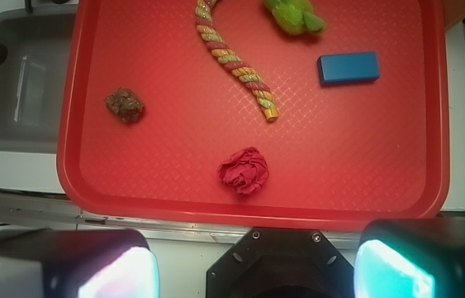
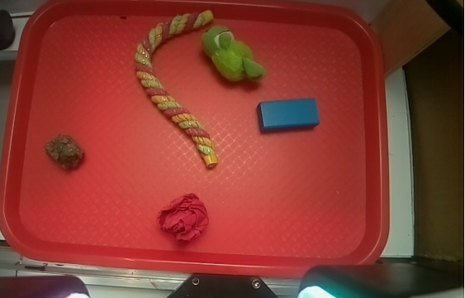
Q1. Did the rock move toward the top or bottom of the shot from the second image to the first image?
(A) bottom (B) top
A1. B

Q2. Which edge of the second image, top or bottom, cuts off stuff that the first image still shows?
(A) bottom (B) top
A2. A

